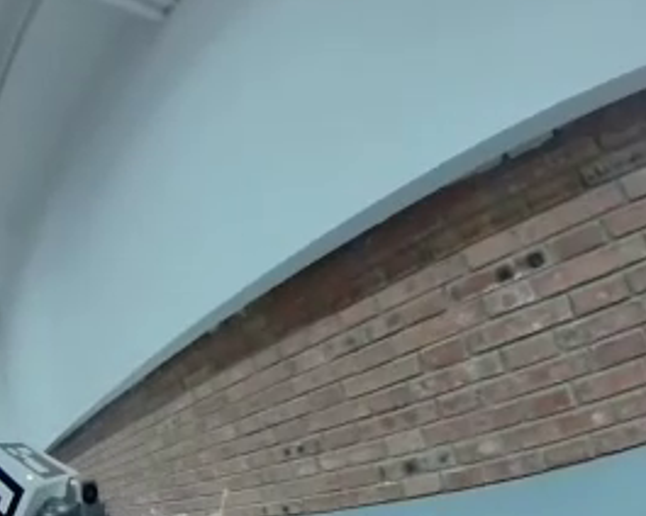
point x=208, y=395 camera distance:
1270 mm.
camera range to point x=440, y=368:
763 mm.
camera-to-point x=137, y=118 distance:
1494 mm.
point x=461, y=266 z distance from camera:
765 mm.
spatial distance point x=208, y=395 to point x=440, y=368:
883 mm.
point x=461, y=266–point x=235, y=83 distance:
847 mm.
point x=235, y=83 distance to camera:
1109 mm.
